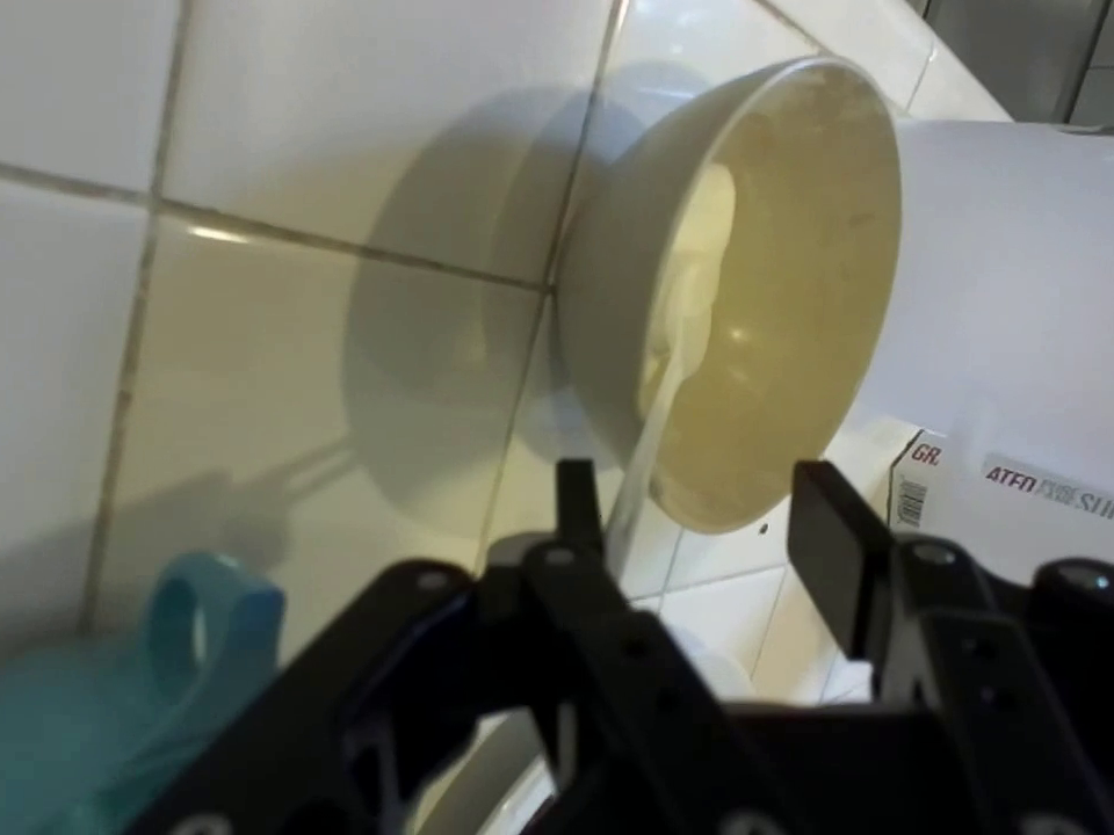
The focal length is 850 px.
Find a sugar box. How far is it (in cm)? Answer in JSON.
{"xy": [1055, 522], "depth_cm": 25.7}
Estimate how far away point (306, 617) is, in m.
0.22
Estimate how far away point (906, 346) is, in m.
0.31
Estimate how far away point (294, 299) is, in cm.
18.7
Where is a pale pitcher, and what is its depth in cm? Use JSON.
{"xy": [34, 727], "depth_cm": 13.5}
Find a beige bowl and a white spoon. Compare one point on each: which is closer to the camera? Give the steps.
Beige bowl: pixel (614, 266), depth ≈ 19.4 cm
White spoon: pixel (686, 329), depth ≈ 26.8 cm
Comparison: 19.4 < 26.8
Closer: beige bowl
